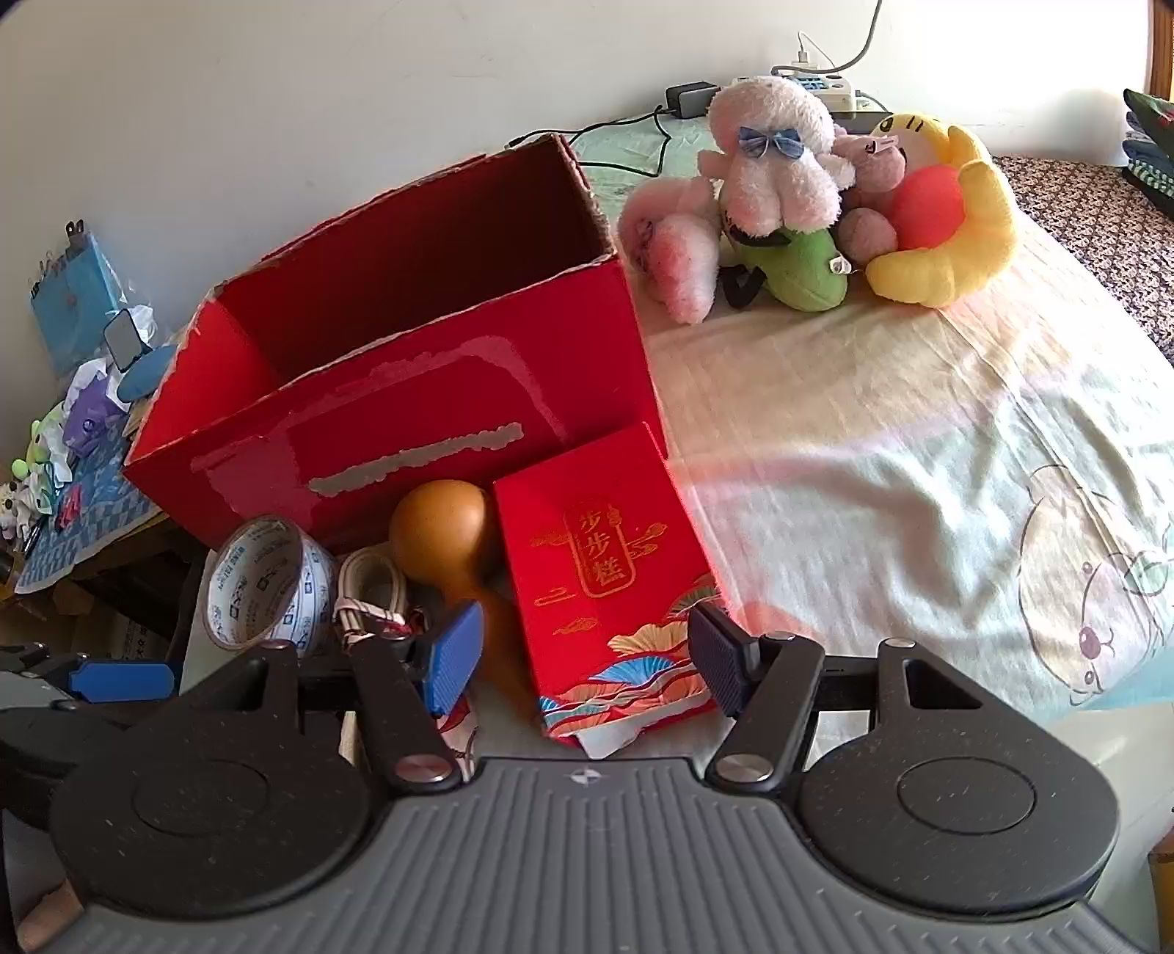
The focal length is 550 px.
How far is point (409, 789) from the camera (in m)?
0.05
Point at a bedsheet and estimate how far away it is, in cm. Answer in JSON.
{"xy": [918, 456], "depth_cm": 26.0}
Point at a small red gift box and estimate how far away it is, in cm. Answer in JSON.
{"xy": [610, 573], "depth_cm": 21.9}
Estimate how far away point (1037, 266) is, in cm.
32.7
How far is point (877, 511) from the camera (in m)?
0.25
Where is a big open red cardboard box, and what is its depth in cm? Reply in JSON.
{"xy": [412, 397], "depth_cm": 23.8}
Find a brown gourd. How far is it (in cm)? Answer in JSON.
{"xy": [441, 529], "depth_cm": 24.7}
